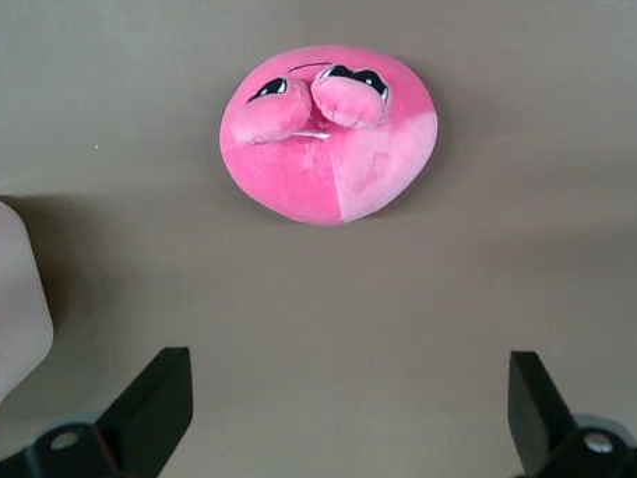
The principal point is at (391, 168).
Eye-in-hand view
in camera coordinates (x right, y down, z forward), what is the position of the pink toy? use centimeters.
-4.6, -3.2, 40.2
